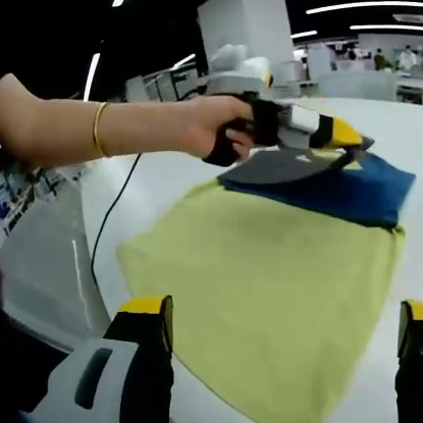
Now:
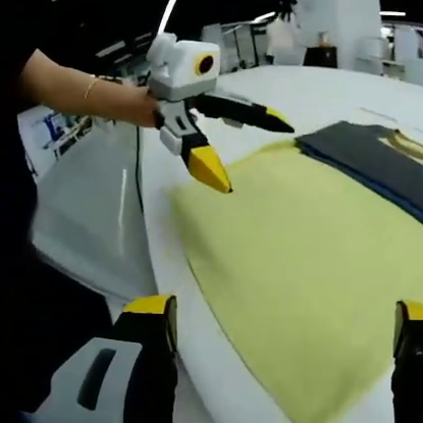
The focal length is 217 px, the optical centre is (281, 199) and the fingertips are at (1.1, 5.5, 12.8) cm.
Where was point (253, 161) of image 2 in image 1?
[182, 208]
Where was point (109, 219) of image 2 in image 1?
[70, 288]
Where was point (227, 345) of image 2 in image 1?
[194, 379]
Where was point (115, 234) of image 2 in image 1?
[79, 305]
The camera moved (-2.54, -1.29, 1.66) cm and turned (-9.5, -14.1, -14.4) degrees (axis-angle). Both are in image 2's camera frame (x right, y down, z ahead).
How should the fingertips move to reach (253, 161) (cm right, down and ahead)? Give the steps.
Match in image 1: (182, 208)
Lens distortion: small
Without the rotation = (182, 208) rotated by (9.5, 14.1, 14.4) degrees = (245, 156)
Disparity in x = 245 - 253 = -8 px, too small to triangulate
Depth by eye: about 36.0 cm
Right of the camera = (x - centre x) * depth / focal length = (253 - 281) * 36.0 / 217 = -4.6 cm
Down from the camera = (y - centre y) * depth / focal length = (161 - 199) * 36.0 / 217 = -6.3 cm
Offset = (right, down, depth) - fingertips = (-4.6, -6.3, 36.0) - (1.1, 5.5, 12.8) = (-5.7, -11.8, 23.2) cm
Would the fingertips close on that exact spot? no
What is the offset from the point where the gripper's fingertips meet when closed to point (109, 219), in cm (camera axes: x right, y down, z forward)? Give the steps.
Match in image 1: (70, 288)
Lens distortion: too large to triangulate
Depth by eye: about 22.7 cm
Right of the camera: about -23.4 cm
Down from the camera: about 2.7 cm
Offset = (right, down, depth) - fingertips = (-23.4, 2.7, 22.7) - (1.1, 5.5, 12.8) = (-24.5, -2.8, 9.9) cm
Would the fingertips close on that exact spot? no
